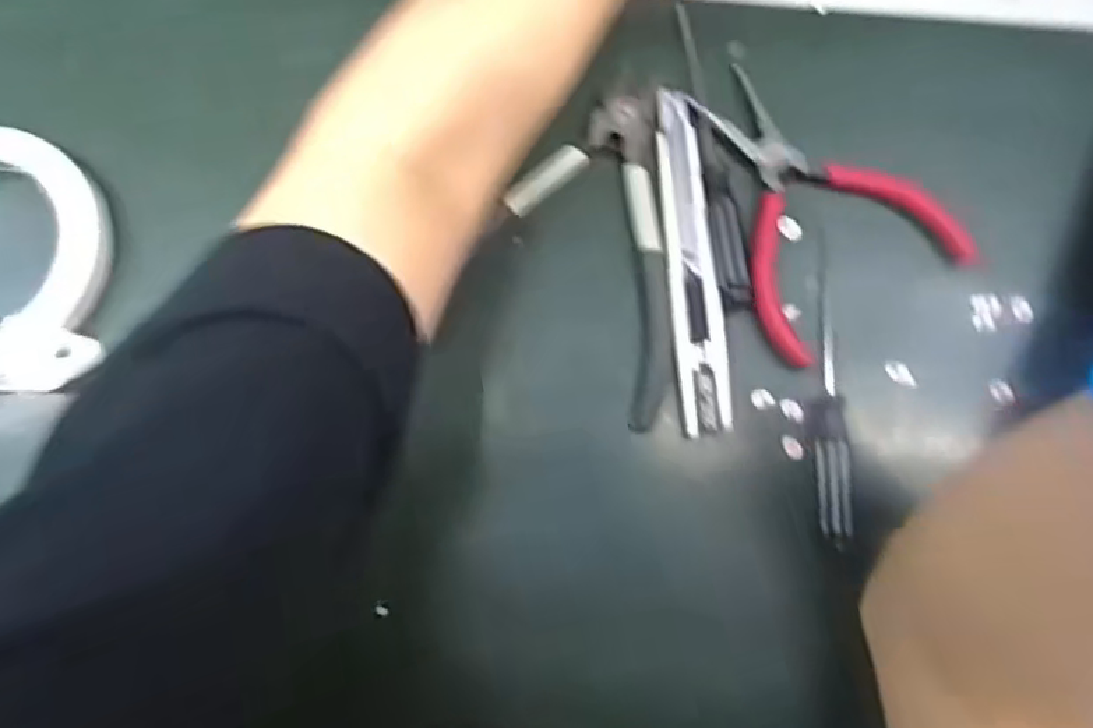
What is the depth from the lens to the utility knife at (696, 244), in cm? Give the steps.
Opposite edges: (676, 91), (709, 436)
Real size across the view ≈ 14.2 cm
Apparent size = sqrt((709 - 676)^2 + (436 - 91)^2) = 347 px
Focal length ≈ 860 px
Distance = focal length * real size / apparent size = 860 * 14.2 / 347 = 35.2 cm
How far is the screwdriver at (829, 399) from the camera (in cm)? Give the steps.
Opposite edges: (817, 232), (853, 540)
Real size across the view ≈ 12.1 cm
Apparent size = sqrt((853 - 817)^2 + (540 - 232)^2) = 310 px
Distance = focal length * real size / apparent size = 860 * 12.1 / 310 = 33.6 cm
